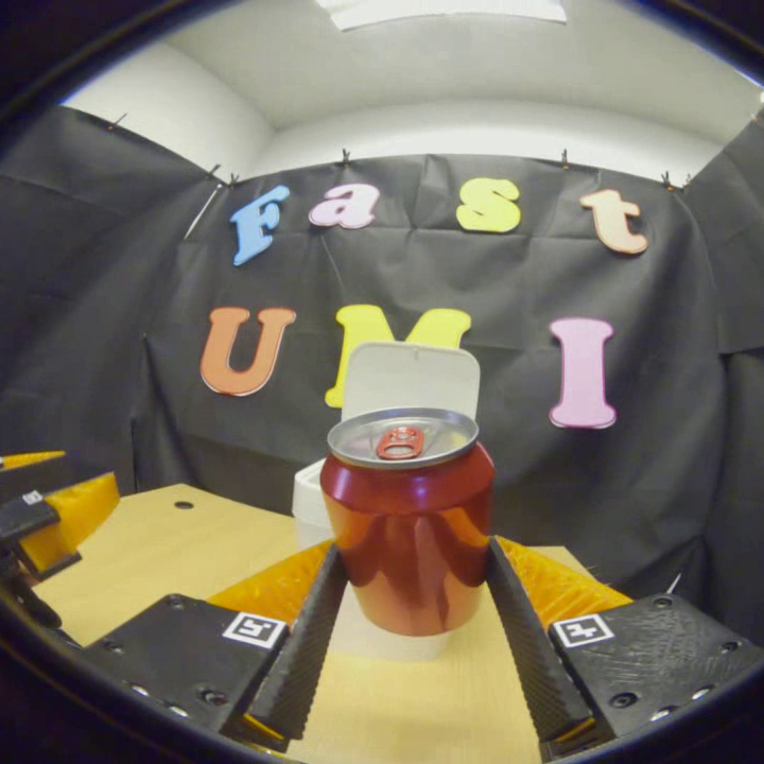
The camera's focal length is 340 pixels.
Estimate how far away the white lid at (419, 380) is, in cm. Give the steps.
True size: about 19.3 cm
Edges: (345, 380), (479, 380)
Size in pixels = 479 - 345 = 134 px
Distance = focal length * true size / size in pixels = 340 * 19.3 / 134 = 49.0 cm
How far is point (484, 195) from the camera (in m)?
0.861
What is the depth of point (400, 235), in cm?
89.1
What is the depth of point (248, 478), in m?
0.842
